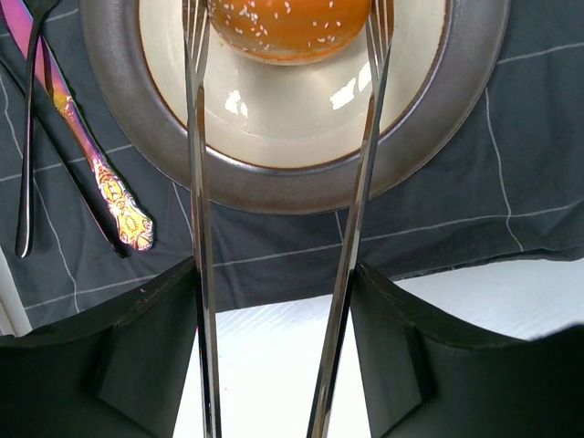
Assuming camera axes x forward, y left, z up, what's the position vector of the bread with respect to the gripper fingertips, in centimeters?
0.8, -0.5, 10.4
